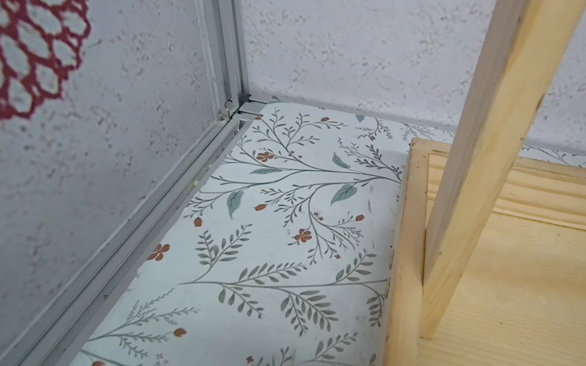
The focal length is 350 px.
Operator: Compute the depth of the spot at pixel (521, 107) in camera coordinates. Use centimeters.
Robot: 10.7 cm, roughly.
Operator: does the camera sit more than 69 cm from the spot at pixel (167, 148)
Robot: No
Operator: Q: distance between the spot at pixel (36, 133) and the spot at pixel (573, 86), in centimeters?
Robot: I'd say 49.3 cm.
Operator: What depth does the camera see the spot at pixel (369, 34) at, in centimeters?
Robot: The depth is 40.9 cm.
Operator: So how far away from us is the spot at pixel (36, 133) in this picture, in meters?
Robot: About 0.280 m from the camera.
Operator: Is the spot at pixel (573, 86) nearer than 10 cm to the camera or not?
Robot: No
